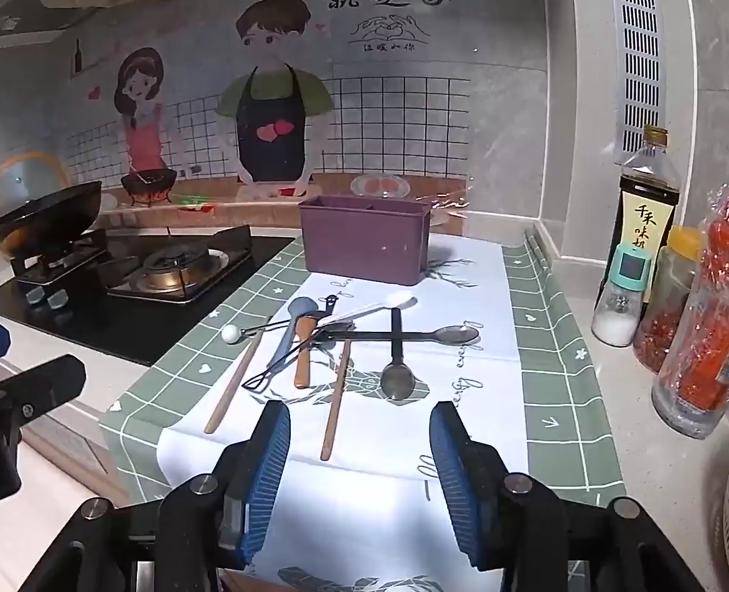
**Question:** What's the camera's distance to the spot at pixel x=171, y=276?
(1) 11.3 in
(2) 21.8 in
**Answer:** 2

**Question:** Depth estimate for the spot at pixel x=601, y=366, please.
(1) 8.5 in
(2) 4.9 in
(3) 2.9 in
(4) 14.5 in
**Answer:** 4

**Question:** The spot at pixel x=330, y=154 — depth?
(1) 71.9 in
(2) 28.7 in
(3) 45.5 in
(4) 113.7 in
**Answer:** 2

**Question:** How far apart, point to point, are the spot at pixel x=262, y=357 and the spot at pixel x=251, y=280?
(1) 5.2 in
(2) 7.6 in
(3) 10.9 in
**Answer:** 2

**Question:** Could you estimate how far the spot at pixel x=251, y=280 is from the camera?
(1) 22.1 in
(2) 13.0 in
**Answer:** 1

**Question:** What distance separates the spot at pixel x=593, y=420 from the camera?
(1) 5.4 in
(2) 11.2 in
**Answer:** 2

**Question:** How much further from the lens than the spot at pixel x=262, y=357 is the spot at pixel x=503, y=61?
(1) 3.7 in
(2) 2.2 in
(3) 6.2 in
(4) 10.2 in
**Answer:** 3

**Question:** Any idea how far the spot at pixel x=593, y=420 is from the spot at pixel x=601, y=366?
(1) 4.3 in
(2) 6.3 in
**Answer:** 1

